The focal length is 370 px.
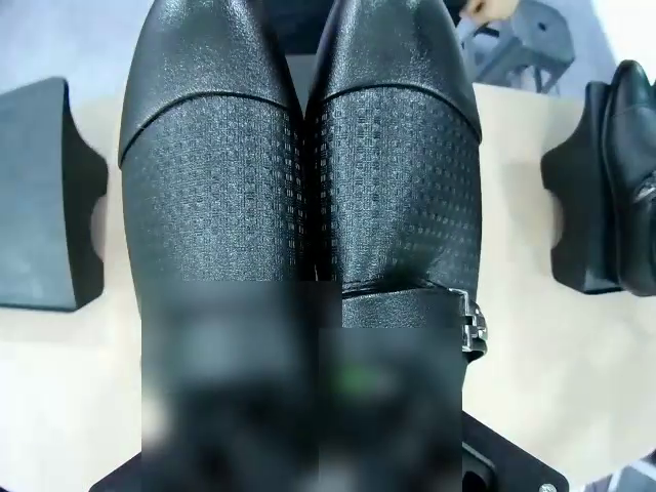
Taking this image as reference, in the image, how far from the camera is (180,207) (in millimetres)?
105

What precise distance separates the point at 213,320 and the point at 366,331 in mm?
43

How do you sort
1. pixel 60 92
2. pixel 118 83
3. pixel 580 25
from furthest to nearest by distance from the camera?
pixel 580 25, pixel 118 83, pixel 60 92

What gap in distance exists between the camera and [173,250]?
0.104 metres

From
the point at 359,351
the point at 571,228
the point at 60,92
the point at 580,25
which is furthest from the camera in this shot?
the point at 580,25

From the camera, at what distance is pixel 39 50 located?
46.46 inches

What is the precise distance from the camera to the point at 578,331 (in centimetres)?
41.8

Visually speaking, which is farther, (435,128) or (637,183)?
(637,183)

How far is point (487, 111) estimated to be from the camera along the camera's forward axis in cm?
43.2

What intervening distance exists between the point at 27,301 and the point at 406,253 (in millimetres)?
423

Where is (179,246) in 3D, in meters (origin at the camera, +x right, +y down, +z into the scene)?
(-0.044, -0.002, 0.104)

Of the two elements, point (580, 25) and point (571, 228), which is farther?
point (580, 25)

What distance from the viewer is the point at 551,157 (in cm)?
40.6

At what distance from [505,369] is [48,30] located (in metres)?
2.138

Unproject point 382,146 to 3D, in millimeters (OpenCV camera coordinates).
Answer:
(18, -34, 114)

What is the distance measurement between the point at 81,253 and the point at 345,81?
36.0cm

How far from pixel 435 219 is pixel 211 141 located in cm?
7.4

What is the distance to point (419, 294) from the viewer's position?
0.355ft

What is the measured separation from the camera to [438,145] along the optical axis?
0.118 metres

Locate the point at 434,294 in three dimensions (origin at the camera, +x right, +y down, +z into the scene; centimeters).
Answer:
(3.3, 1.3, 11.0)

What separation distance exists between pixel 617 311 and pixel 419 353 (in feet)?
1.697

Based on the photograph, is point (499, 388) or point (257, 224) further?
point (499, 388)

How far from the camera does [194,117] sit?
0.350 ft
